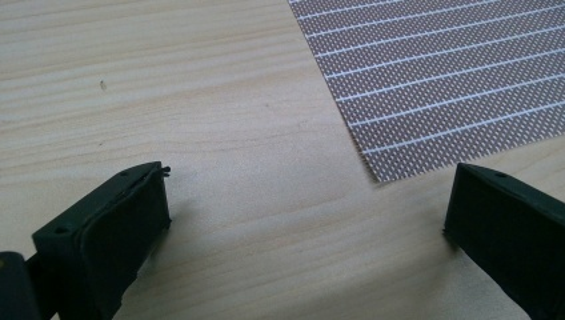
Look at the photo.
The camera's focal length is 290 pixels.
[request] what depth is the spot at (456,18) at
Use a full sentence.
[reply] Along the camera's viewing axis, the spot at (456,18) is 5.5 in out.
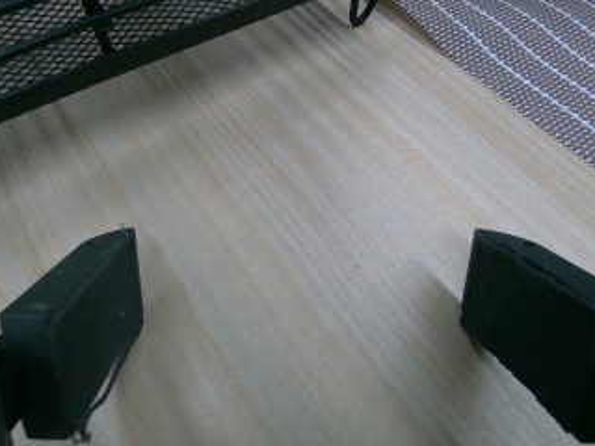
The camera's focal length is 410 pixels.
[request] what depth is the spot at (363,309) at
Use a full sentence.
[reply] Along the camera's viewing axis, the spot at (363,309) is 5.0 in out.
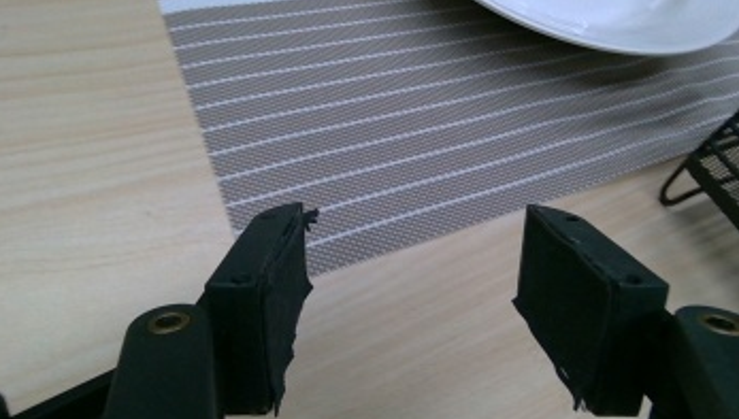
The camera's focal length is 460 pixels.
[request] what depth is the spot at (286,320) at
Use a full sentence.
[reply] Along the camera's viewing axis, the spot at (286,320) is 3.4 in out.
